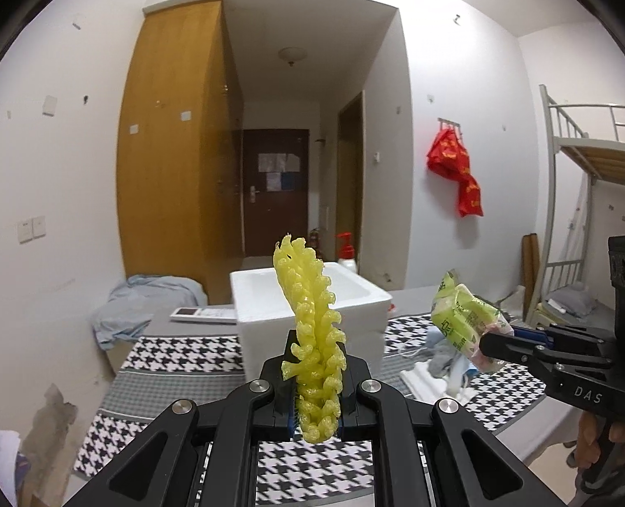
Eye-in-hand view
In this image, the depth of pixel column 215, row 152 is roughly 68.6 inches.
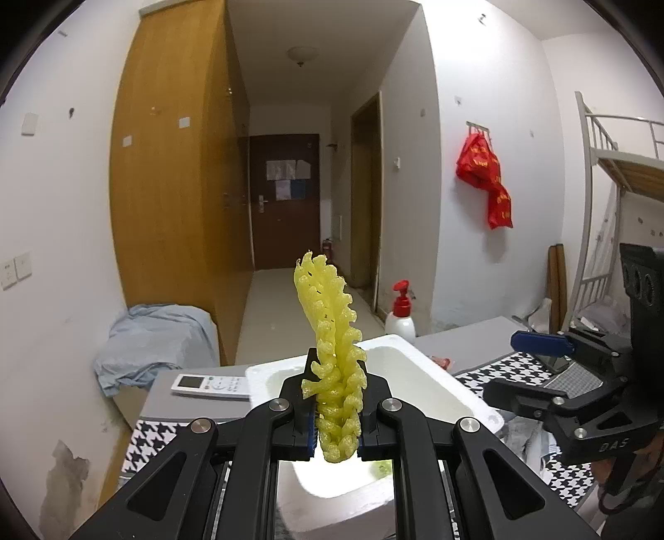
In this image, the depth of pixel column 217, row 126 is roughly 50.1 inches.
